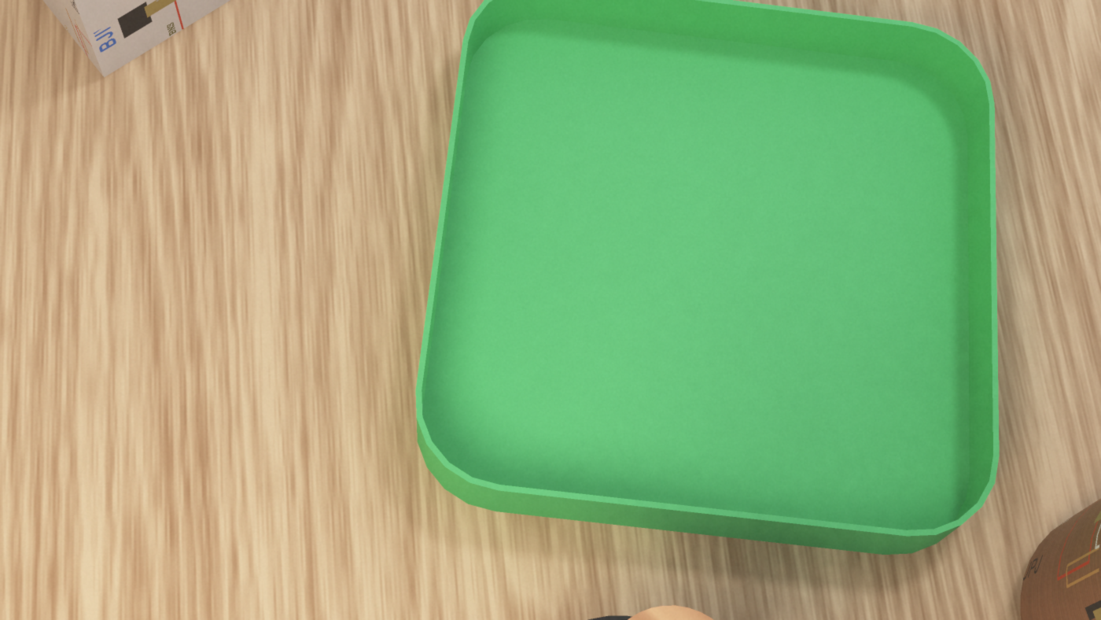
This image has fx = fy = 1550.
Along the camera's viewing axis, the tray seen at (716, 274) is 23.6 inches out.
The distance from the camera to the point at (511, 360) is 22.8 inches.
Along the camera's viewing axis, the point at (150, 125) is 23.9 inches out.
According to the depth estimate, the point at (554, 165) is 24.0 inches from the camera.
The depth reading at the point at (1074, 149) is 25.0 inches.
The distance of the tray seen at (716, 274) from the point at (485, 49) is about 5.2 inches.
